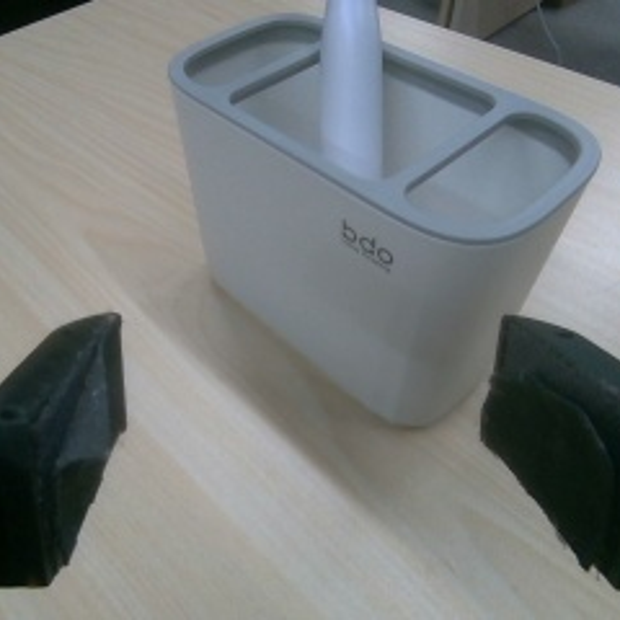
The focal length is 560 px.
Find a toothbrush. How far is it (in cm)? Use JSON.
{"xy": [352, 29], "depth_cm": 20.1}
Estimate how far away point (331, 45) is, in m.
0.205
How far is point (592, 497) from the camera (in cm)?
7.2
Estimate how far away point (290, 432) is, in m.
0.237
